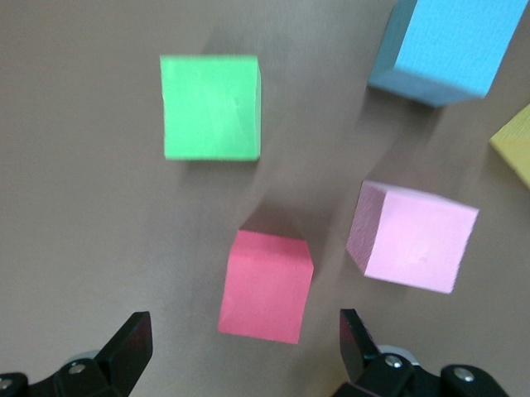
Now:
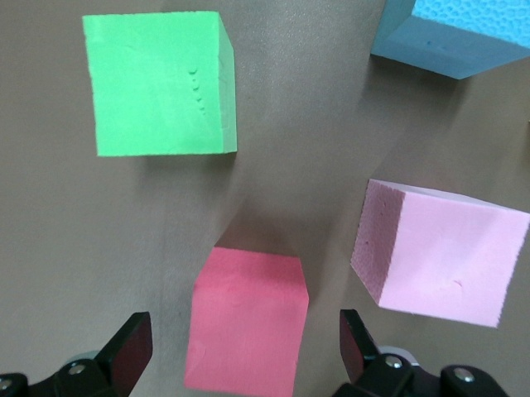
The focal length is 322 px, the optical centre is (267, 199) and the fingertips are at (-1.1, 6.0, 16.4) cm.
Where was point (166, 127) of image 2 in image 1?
[216, 139]
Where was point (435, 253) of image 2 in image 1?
[407, 237]
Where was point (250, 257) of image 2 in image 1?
[268, 239]
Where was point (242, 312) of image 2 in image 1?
[263, 277]
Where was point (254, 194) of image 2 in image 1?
[272, 189]
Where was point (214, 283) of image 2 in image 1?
[243, 254]
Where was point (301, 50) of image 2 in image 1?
[313, 78]
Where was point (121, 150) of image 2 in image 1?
[182, 155]
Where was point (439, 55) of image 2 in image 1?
[418, 90]
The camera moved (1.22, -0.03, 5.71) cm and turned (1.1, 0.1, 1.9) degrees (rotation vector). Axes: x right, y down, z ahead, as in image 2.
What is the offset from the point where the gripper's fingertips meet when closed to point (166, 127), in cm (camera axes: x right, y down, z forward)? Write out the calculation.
In image 1: (216, 139)
Lens distortion: small
With the camera's turn undone = (216, 139) rotated by (-1.1, -0.1, -1.9) degrees = (214, 147)
Shift in x = 214 − 166 = 48 px
Pixels from centre = 214 − 267 = -53 px
Depth = (focal length × move right − pixels from centre × move ahead) ÷ shift = (322 × 1.22 − (-53) × 5.71) ÷ 48 = (392.84 − (-302.63)) ÷ 48 = 695.47 ÷ 48 = 14.5 cm
Right of the camera = (x − centre x) × depth ÷ focal length = (166 − 267) × 14.5 ÷ 322 = -4.5 cm
Down from the camera = (y − centre y) × depth ÷ focal length = (127 − 199) × 14.5 ÷ 322 = -3.2 cm
Offset = (right, down, depth) − fingertips = (-4.5, -3.2, 14.5) − (-1.1, 6.0, 16.4) = (-3.4, -9.2, -1.9) cm
Between the fingers? no
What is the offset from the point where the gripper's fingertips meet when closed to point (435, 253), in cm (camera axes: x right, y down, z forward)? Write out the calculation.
In image 1: (407, 237)
Lens distortion: small
With the camera's turn undone = (407, 237) rotated by (-1.1, -0.1, -1.9) degrees = (408, 239)
Shift in x = 408 − 435 = -27 px
Pixels from centre = 408 − 267 = 141 px
Depth = (focal length × move right − pixels from centre × move ahead) ÷ shift = (322 × 1.22 − 141 × 5.71) ÷ (-27) = (392.84 − 805.11) ÷ (-27) = -412.27 ÷ (-27) = 15.3 cm
Right of the camera = (x − centre x) × depth ÷ focal length = (435 − 267) × 15.3 ÷ 322 = 8.0 cm
Down from the camera = (y − centre y) × depth ÷ focal length = (253 − 199) × 15.3 ÷ 322 = 2.6 cm
Offset = (right, down, depth) − fingertips = (8.0, 2.6, 15.3) − (-1.1, 6.0, 16.4) = (9.1, -3.4, -1.1) cm
Between the fingers? no
